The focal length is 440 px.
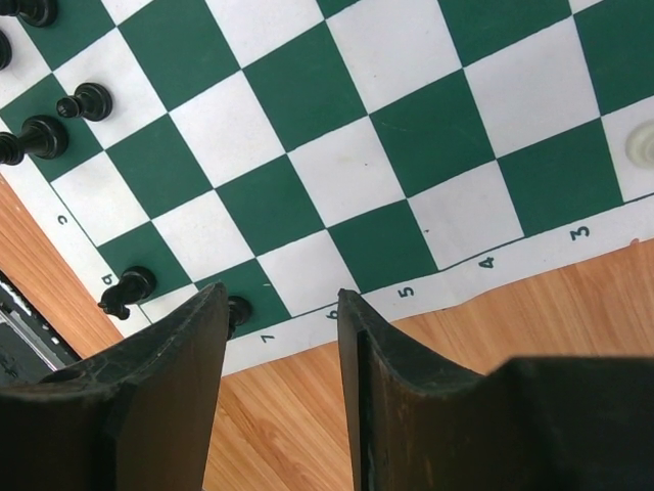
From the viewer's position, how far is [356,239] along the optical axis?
0.642ft

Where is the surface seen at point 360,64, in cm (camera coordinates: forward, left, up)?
(16.4, -1.2, 6.7)

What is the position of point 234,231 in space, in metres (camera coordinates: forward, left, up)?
(0.200, 0.043, 0.006)

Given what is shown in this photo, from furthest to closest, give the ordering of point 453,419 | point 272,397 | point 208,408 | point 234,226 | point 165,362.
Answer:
point 272,397
point 234,226
point 208,408
point 165,362
point 453,419

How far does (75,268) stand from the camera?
8.65 inches

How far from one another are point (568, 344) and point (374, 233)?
10.5cm

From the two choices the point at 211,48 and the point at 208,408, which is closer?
the point at 208,408

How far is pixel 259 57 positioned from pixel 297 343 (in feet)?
0.45

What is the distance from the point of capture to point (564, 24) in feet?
0.50

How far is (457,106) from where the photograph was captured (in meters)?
0.17

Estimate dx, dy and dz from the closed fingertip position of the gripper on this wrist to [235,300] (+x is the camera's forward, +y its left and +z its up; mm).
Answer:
(64, 29, -10)

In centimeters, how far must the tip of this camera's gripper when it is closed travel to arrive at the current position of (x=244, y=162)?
6.7

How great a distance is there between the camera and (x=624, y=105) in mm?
161

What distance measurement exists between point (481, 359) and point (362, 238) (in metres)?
0.09

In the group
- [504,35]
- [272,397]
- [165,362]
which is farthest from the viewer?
[272,397]

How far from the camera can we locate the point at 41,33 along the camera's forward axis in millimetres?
170

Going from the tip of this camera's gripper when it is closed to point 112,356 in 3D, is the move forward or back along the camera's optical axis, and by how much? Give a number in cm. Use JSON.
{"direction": "back", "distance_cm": 6.4}

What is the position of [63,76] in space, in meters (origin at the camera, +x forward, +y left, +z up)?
(0.177, 0.111, 0.072)

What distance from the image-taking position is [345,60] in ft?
0.54

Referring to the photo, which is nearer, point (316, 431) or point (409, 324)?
point (409, 324)

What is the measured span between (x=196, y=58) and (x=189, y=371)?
0.13 meters

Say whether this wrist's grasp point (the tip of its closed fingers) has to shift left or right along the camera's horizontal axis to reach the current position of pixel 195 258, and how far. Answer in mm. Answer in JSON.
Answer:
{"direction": "left", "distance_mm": 48}

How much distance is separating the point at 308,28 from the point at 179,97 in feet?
0.19

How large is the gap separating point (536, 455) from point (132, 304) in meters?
0.20

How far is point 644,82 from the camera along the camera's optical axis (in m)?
0.16

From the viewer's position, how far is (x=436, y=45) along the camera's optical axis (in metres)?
0.16

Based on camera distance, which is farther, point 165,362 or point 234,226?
point 234,226
